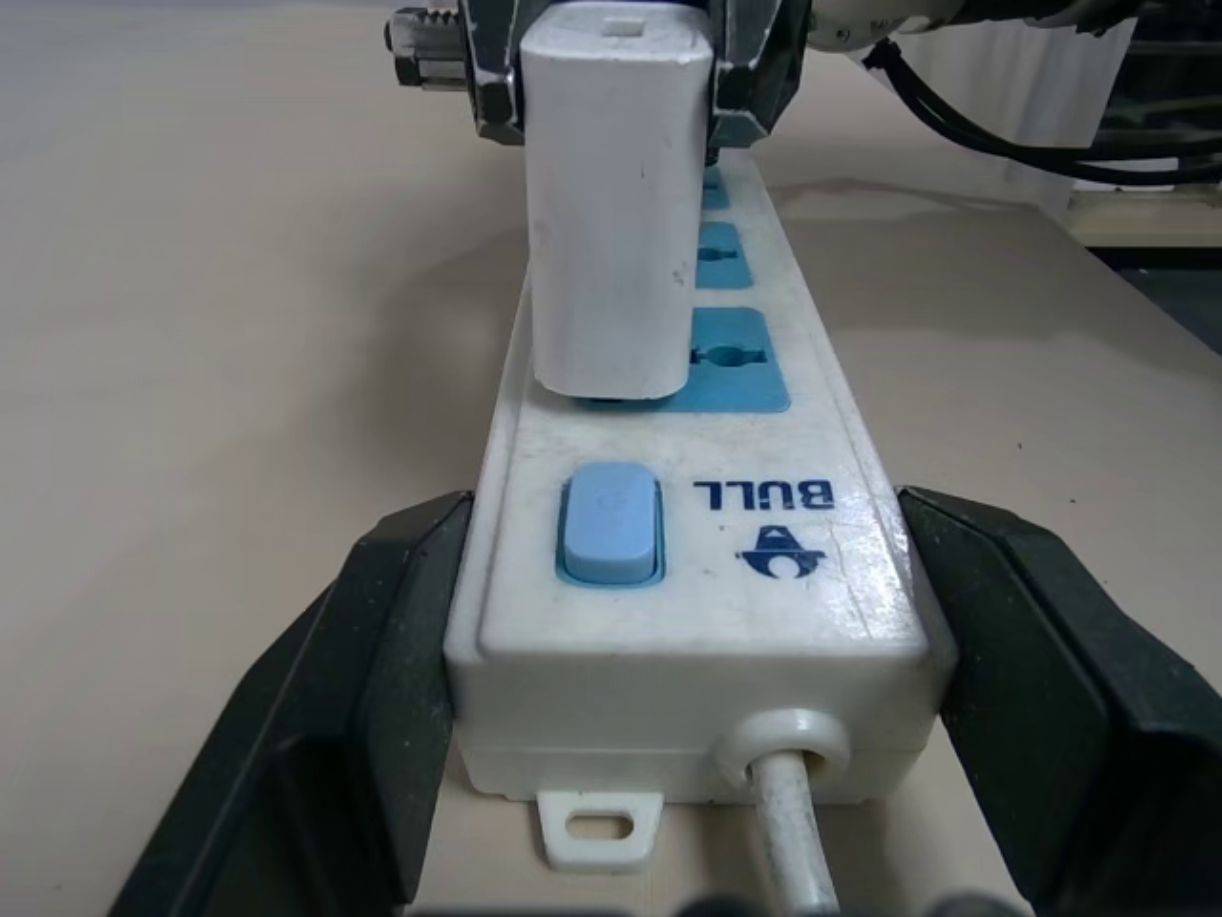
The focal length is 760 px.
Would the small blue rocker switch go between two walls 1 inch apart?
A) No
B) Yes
B
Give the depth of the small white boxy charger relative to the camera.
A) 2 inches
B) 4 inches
B
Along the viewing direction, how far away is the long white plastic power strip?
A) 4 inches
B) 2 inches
A
